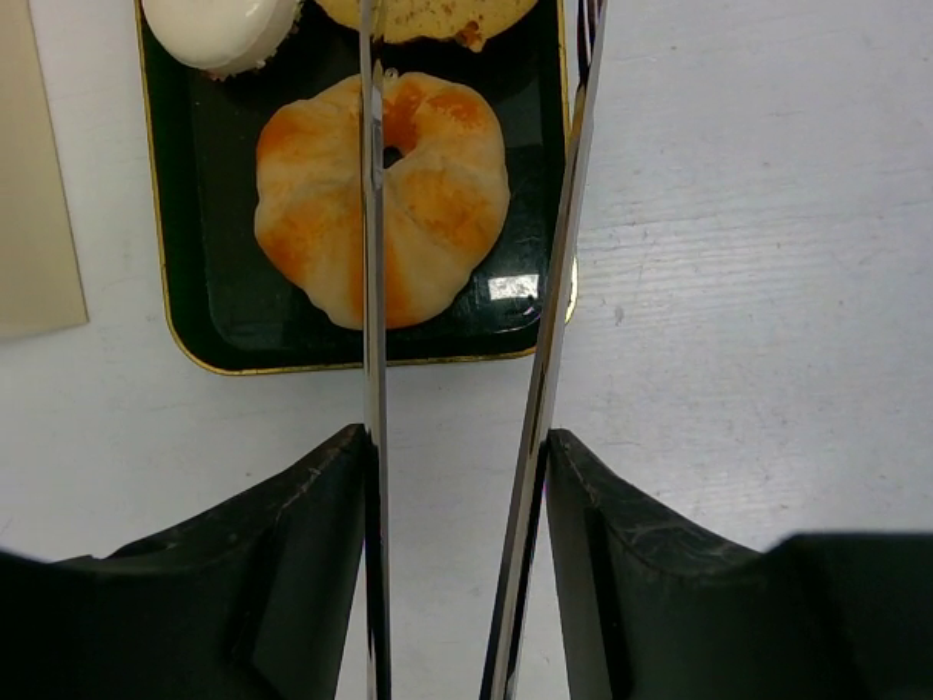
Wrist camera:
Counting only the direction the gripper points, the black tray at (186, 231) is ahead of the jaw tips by 14.3 cm.
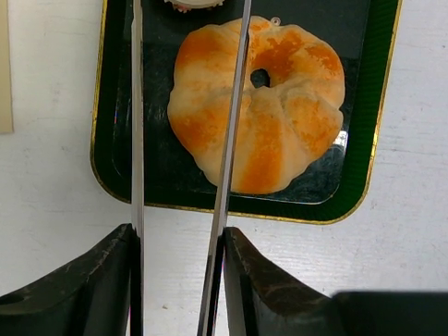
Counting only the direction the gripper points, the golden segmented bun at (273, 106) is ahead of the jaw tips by 8.5 cm.
